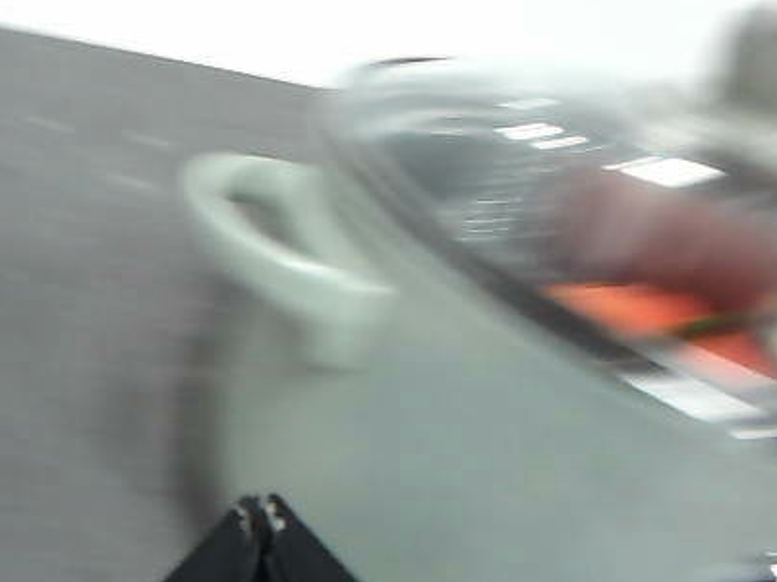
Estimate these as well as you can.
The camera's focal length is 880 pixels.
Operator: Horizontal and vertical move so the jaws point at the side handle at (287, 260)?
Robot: Pointing the fingers straight at the side handle at (287, 260) calls for a shift of 0.006m to the right and 0.019m up.
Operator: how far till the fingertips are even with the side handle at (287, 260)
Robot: In the pointing direction, the distance still to close between the jaws and the side handle at (287, 260) is 0.083m.
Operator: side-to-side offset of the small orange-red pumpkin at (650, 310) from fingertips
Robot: The left/right displacement of the small orange-red pumpkin at (650, 310) relative to the tool tip is 0.124m to the right.
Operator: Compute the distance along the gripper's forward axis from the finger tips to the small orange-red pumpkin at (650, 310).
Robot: Along where the gripper points, the separation between its tips and the small orange-red pumpkin at (650, 310) is 0.152m.
